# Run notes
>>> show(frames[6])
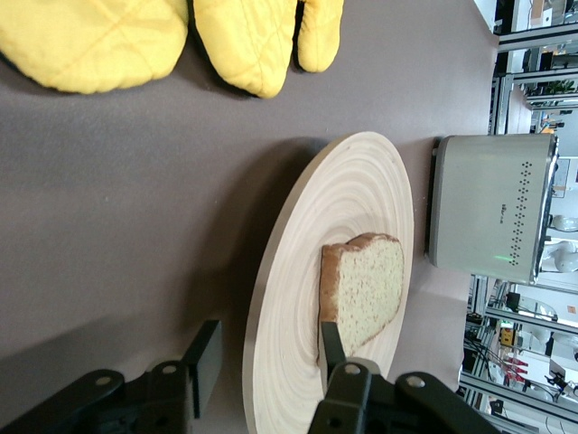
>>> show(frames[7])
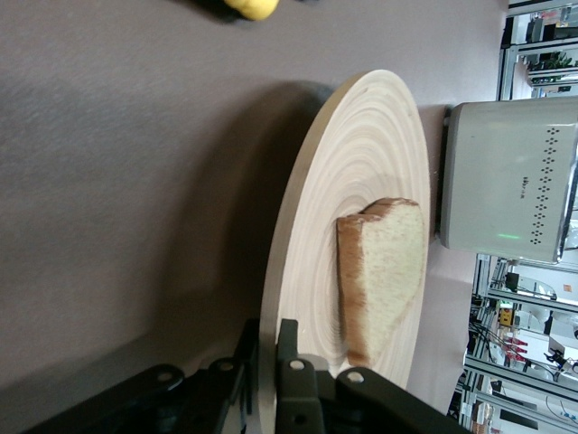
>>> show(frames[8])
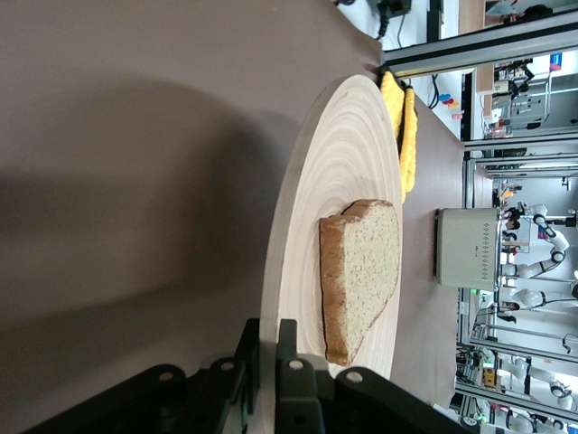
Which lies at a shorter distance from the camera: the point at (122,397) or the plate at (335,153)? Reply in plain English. Measured from the camera, the closer of the point at (122,397) and the plate at (335,153) is the point at (122,397).
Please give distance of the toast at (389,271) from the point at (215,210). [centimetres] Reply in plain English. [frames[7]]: Straight-line distance, the toast at (389,271) to the point at (215,210): 16.7 centimeters.
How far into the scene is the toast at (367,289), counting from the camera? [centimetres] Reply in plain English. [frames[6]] The camera depth at the toast at (367,289) is 34.1 centimeters.
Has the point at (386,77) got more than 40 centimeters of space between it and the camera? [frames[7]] No
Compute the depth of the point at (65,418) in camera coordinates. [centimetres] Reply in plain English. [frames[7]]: From where the picture was taken, the point at (65,418) is about 9.1 centimeters away.
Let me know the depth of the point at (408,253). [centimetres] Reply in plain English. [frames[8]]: The point at (408,253) lies at roughly 82.9 centimeters from the camera.
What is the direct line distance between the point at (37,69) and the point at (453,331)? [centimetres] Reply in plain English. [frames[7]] A string stretched from the point at (37,69) to the point at (453,331) would measure 107.1 centimeters.
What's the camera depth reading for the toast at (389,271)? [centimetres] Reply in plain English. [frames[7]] The depth of the toast at (389,271) is 28.4 centimeters.
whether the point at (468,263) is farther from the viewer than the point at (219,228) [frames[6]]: Yes
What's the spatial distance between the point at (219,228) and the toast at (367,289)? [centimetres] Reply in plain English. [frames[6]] Straight-line distance, the point at (219,228) to the toast at (367,289): 18.0 centimeters.
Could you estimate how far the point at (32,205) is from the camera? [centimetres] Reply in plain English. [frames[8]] The camera sees the point at (32,205) at a depth of 17.2 centimeters.
